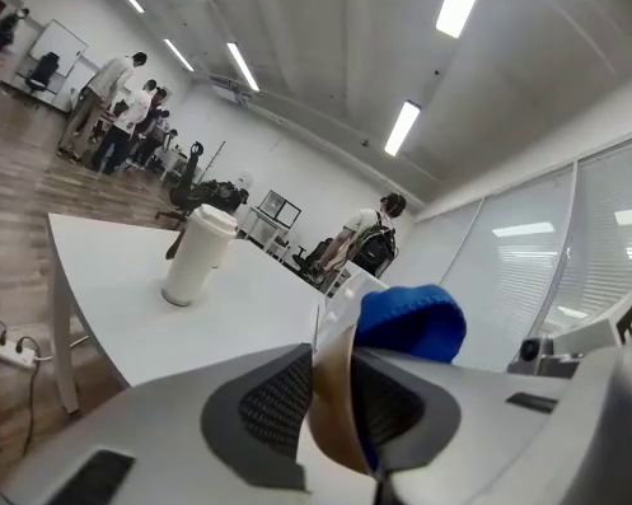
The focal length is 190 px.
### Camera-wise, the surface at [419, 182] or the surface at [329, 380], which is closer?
the surface at [329, 380]

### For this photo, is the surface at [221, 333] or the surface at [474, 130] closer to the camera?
The surface at [221, 333], it seems.

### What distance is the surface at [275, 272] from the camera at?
92.6 centimetres.

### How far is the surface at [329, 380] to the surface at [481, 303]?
roughly 159.9 centimetres

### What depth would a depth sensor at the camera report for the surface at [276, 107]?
379.1 centimetres or so.

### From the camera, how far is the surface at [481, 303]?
Approximately 111.3 centimetres.

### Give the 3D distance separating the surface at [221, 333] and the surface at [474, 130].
Straight line: 373.0 centimetres.

